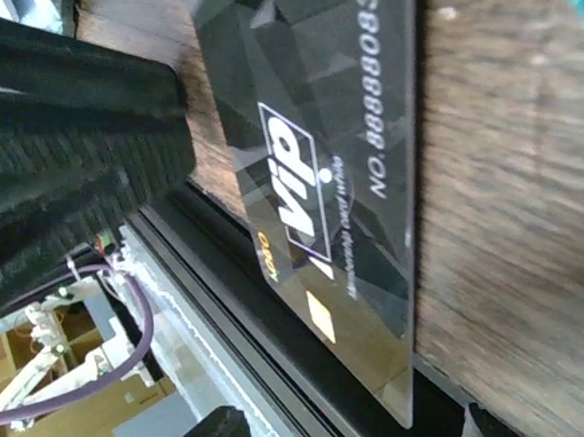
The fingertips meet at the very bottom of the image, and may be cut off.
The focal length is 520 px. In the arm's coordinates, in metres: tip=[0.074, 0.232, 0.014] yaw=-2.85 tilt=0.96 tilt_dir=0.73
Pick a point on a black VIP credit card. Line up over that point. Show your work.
Black VIP credit card: at (302, 10)
Where the gripper would land: (397, 405)
Gap right in the picture ≈ -0.019 m
Gap up in the picture ≈ 0.068 m
Picture right, in the arm's axes = (cos(yaw), sin(yaw)) = (cos(-2.85), sin(-2.85)) = (-0.958, -0.287)
Picture up, in the arm's axes = (-sin(yaw), cos(yaw)) = (0.287, -0.958)
Move = gap right * picture right + gap up * picture up = -0.019 * (-0.958, -0.287) + 0.068 * (0.287, -0.958) = (0.038, -0.060) m
Target = tip + move = (0.074, 0.232) + (0.038, -0.060) = (0.112, 0.172) m
Length of the move = sqrt(0.038^2 + (-0.060)^2) = 0.071 m
Already lined up (within 0.02 m)? 0.071 >= 0.02, so no
